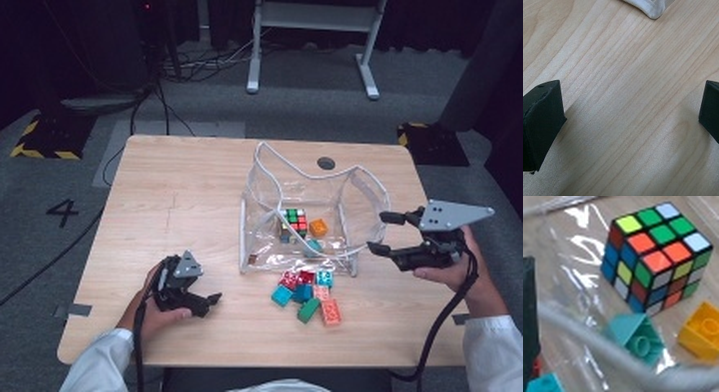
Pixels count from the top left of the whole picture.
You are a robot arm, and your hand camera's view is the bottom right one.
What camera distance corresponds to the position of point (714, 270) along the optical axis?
370 mm

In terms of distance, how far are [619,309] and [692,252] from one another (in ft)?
0.240

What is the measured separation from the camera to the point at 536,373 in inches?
10.79

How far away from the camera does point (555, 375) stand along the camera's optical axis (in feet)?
0.887

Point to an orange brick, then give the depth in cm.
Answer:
(708, 331), 30.9 cm

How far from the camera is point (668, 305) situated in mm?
335

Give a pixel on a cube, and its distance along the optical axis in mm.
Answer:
[654, 258], 290 mm

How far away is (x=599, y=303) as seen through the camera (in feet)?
1.087

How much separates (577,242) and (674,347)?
0.121 meters

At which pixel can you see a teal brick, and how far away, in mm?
[636,337], 293 mm

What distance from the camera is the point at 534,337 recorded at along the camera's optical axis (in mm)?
96

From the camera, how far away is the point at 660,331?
32.5cm

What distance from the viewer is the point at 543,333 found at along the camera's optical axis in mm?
308

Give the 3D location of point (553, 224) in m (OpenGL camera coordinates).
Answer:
(-0.059, 0.061, -0.373)

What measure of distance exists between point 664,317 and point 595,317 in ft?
0.175

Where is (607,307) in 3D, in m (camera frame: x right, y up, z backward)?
(-0.010, -0.010, -0.330)
